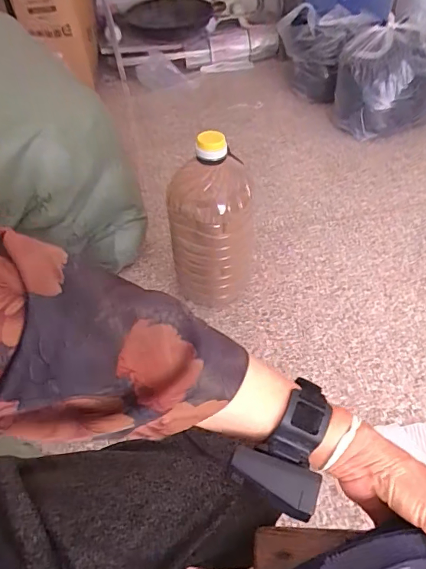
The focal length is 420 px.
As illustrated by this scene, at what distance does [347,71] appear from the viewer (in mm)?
1296

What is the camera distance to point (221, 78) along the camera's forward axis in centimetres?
155.5

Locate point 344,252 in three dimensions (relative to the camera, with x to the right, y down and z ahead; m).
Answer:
(0.351, -0.082, 1.117)

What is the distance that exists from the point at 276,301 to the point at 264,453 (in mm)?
762

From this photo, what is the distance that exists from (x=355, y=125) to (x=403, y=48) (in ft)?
0.759

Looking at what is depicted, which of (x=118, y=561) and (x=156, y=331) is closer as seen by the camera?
(x=156, y=331)

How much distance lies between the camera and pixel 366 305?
1.015 m

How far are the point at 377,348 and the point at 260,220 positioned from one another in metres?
0.480

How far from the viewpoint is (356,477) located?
30.9 cm

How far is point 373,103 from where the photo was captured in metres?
1.311

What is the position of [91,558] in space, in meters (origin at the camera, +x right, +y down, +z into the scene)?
(-0.111, 0.249, 0.368)

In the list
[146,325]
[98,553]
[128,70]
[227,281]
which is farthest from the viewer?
[128,70]

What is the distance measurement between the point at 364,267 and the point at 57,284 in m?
0.965

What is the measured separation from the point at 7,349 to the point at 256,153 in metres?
1.252

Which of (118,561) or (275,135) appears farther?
(275,135)

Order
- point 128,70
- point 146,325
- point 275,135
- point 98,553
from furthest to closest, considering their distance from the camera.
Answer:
1. point 128,70
2. point 275,135
3. point 98,553
4. point 146,325

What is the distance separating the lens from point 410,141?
1.373 m

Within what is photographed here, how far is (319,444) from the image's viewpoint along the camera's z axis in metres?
0.311

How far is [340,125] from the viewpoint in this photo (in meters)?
1.375

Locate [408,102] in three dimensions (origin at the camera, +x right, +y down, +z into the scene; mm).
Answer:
(604, -556, 1331)

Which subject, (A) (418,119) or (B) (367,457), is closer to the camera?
(B) (367,457)

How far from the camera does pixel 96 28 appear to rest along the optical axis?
187.1 cm

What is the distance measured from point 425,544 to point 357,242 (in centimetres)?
94.1
